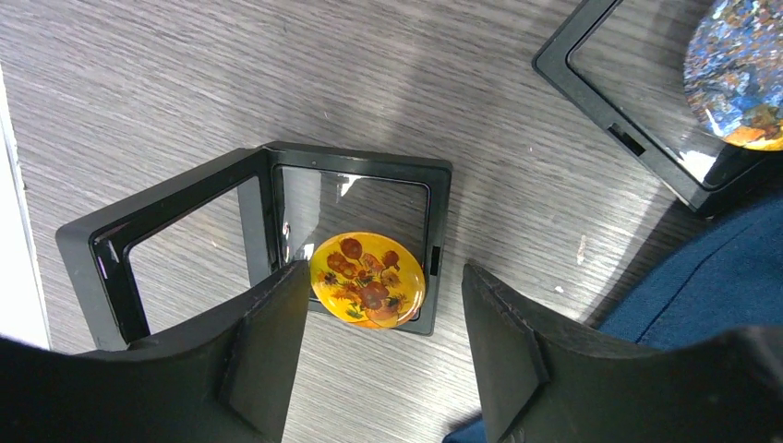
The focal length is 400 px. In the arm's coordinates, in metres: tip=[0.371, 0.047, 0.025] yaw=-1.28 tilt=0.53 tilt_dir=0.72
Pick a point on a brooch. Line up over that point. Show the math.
Brooch: pixel (367, 292)
Spot straight below the gripper: (382, 271)
Gap right in the image ≈ -0.005 m
Gap up in the image ≈ -0.005 m
Image right, in the arm's axes = (cos(yaw), sin(yaw)) = (cos(-1.28), sin(-1.28)) = (0.287, -0.958)
Image up, in the arm's axes = (-sin(yaw), cos(yaw)) = (0.958, 0.287)
Move = gap right · image right + gap up · image up = -0.005 · (0.287, -0.958) + (-0.005) · (0.958, 0.287) = (-0.006, 0.003) m
New position = tip + move = (0.371, 0.047) + (-0.006, 0.003) = (0.365, 0.050) m
Length of the move = √((-0.006)² + 0.003²) = 0.007 m
Lined up already (within 0.02 m)? 0.007 < 0.02, so yes
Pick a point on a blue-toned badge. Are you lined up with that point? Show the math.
Blue-toned badge: pixel (740, 69)
Spot straight below the gripper: (382, 271)
Gap right in the image ≈ 0.090 m
Gap up in the image ≈ 0.072 m
Image right, in the arm's axes = (cos(yaw), sin(yaw)) = (cos(-1.28), sin(-1.28)) = (0.287, -0.958)
Image up, in the arm's axes = (-sin(yaw), cos(yaw)) = (0.958, 0.287)
Move = gap right · image right + gap up · image up = 0.090 · (0.287, -0.958) + 0.072 · (0.958, 0.287) = (0.095, -0.066) m
New position = tip + move = (0.371, 0.047) + (0.095, -0.066) = (0.466, -0.019) m
Length of the move = √(0.095² + (-0.066)²) = 0.116 m
Lined up (within 0.02 m)? 0.116 ≥ 0.02, so no
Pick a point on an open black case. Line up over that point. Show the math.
Open black case: pixel (185, 240)
Spot straight below the gripper: (382, 271)
Gap right in the image ≈ -0.095 m
Gap up in the image ≈ -0.002 m
Image right, in the arm's axes = (cos(yaw), sin(yaw)) = (cos(-1.28), sin(-1.28)) = (0.287, -0.958)
Image up, in the arm's axes = (-sin(yaw), cos(yaw)) = (0.958, 0.287)
Move = gap right · image right + gap up · image up = -0.095 · (0.287, -0.958) + (-0.002) · (0.958, 0.287) = (-0.029, 0.090) m
New position = tip + move = (0.371, 0.047) + (-0.029, 0.090) = (0.342, 0.137) m
Length of the move = √((-0.029)² + 0.090²) = 0.095 m
Lined up already (within 0.02 m)? 0.095 ≥ 0.02, so no
